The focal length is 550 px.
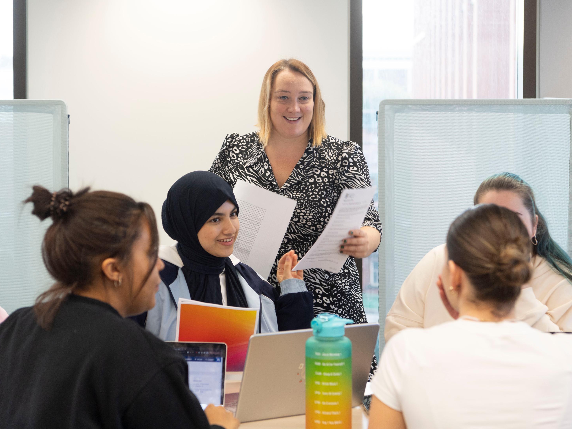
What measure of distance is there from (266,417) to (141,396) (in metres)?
0.56

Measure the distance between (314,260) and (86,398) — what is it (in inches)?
45.8

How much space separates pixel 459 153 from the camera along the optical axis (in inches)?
101

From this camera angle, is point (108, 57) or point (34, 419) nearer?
point (34, 419)

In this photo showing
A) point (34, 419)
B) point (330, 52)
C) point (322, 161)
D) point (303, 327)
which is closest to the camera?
point (34, 419)

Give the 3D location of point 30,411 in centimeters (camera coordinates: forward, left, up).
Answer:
(88, 40, -31)

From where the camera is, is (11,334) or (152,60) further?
(152,60)

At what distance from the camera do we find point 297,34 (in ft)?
10.7

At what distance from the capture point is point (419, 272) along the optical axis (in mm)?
1707

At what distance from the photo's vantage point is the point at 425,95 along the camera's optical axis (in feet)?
11.0

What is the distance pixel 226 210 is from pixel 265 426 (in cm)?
75

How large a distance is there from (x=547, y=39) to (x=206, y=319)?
2767 mm

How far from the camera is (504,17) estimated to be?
11.0ft

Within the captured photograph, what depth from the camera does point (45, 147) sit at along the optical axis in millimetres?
2628

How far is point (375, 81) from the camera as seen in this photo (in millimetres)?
3323

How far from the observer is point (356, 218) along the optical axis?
192 centimetres

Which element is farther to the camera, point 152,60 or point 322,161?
point 152,60

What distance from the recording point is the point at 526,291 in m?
1.52

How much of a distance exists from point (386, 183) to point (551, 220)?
0.82 meters

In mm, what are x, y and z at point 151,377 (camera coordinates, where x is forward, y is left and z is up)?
(865, 209, -253)

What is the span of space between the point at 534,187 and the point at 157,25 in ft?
7.41

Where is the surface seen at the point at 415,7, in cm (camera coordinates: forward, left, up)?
(334, -78, 125)

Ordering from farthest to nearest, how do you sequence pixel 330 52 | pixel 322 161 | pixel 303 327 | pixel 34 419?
pixel 330 52
pixel 322 161
pixel 303 327
pixel 34 419
